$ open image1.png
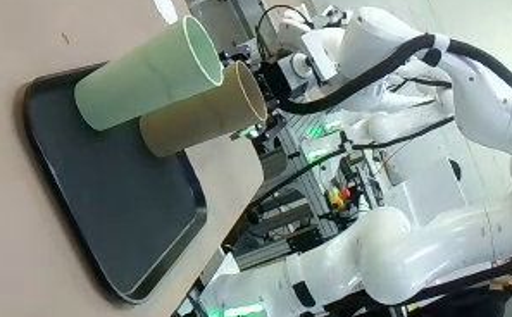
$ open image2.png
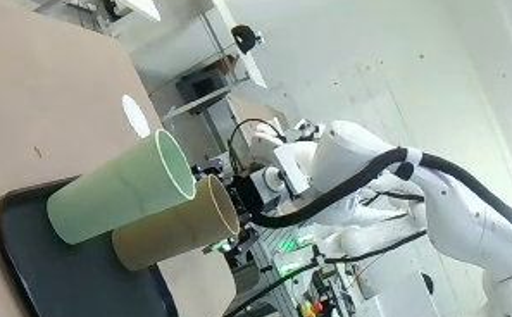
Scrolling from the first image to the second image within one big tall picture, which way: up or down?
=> Up.
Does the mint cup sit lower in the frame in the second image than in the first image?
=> Yes.
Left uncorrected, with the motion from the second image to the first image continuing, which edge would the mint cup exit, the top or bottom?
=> Top.
